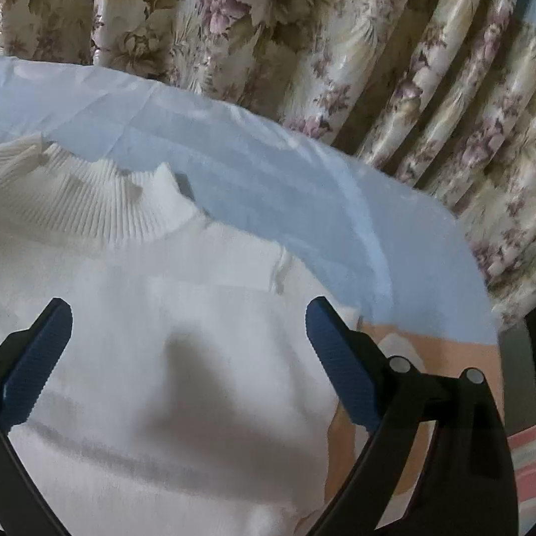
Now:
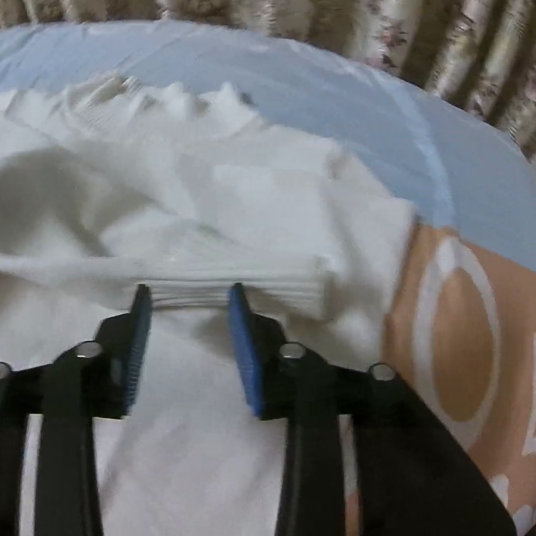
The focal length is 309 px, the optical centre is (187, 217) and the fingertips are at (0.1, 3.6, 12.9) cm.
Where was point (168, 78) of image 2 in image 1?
[96, 148]
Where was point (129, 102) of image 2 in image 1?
[52, 179]
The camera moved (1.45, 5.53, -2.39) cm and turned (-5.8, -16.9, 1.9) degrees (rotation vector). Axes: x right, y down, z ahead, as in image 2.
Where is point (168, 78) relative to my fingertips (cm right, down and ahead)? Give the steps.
Same point in image 1: (96, 148)
Lens distortion: too large to triangulate
Estimated depth ≈ 29.4 cm
Right of the camera ≈ -2.0 cm
Down from the camera ≈ -14.3 cm
From the fingertips = (right, down, depth) - fingertips = (-2.0, -14.3, 29.4) - (0.1, 3.6, 12.9) = (-2.1, -17.9, 16.5) cm
Between the fingers? no
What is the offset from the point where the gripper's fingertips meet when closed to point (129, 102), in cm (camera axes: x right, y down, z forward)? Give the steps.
Same point in image 1: (52, 179)
Lens distortion: too large to triangulate
Estimated depth ≈ 26.2 cm
Right of the camera ≈ -5.2 cm
Down from the camera ≈ -10.4 cm
From the fingertips = (right, down, depth) - fingertips = (-5.2, -10.4, 26.2) - (0.1, 3.6, 12.9) = (-5.3, -14.0, 13.3) cm
Between the fingers? no
